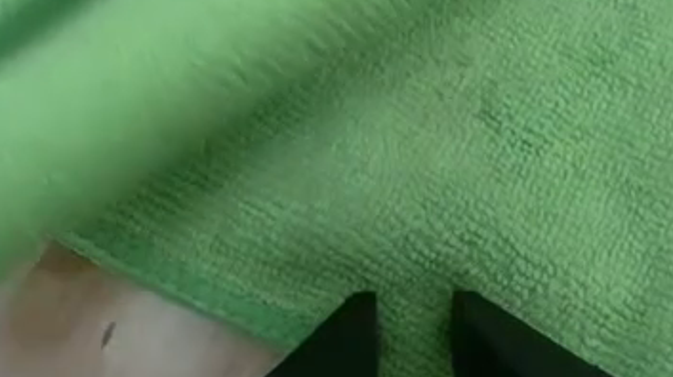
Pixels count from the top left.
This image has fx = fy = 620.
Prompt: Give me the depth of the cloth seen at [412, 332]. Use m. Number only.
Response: 0.097

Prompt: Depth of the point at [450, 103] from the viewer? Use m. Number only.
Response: 0.105

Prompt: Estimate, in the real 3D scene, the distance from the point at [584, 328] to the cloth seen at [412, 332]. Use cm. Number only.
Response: 2.9

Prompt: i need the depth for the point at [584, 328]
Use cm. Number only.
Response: 10.0

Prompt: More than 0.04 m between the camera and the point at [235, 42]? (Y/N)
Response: Y

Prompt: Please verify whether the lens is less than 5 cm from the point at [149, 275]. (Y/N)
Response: N

